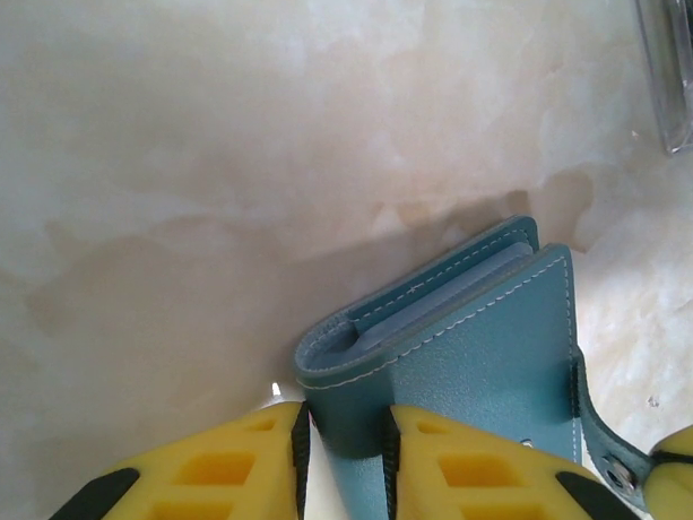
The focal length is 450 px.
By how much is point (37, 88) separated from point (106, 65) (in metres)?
0.01

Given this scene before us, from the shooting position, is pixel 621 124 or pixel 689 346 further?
pixel 689 346

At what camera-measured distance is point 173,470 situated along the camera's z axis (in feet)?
0.21

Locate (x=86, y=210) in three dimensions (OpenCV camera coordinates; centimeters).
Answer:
(-4.4, -0.8, 7.4)

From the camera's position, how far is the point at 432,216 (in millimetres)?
111

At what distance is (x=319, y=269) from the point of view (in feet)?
0.32

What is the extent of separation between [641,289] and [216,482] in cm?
17.0

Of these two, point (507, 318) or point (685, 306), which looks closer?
point (507, 318)

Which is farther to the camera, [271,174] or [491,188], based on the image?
[491,188]

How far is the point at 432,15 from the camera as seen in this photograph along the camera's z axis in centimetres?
9.8

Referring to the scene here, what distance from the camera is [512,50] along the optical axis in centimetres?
11.1

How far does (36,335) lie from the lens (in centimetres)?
7.5

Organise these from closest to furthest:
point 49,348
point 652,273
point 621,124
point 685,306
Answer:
point 49,348 < point 621,124 < point 652,273 < point 685,306

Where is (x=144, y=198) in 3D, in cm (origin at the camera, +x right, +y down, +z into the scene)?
(-3.6, -1.1, 7.8)

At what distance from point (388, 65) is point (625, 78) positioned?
88mm

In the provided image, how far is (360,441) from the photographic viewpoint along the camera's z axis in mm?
90

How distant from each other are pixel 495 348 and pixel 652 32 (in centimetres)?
11.1

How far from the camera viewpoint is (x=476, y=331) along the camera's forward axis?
98 mm

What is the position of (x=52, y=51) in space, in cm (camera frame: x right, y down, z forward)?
(-4.5, -3.2, 6.7)

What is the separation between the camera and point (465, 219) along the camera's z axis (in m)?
0.12

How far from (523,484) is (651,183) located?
140 mm

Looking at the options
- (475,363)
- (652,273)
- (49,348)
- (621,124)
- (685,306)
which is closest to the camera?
(49,348)
